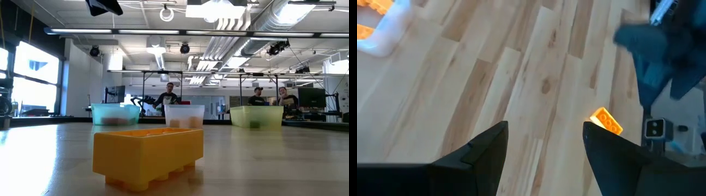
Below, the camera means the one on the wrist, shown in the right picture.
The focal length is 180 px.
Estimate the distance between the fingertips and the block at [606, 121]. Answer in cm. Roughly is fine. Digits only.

31

